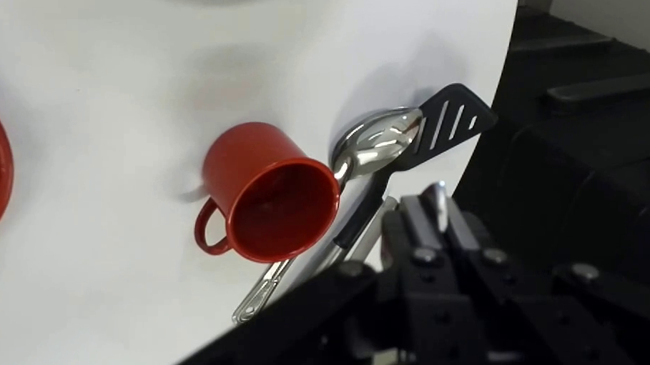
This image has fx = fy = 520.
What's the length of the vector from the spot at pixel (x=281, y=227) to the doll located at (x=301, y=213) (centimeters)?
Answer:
No doll visible
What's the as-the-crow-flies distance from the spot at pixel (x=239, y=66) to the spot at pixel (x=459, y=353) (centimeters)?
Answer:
33.6
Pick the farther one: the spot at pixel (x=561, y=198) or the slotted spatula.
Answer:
spot at pixel (x=561, y=198)
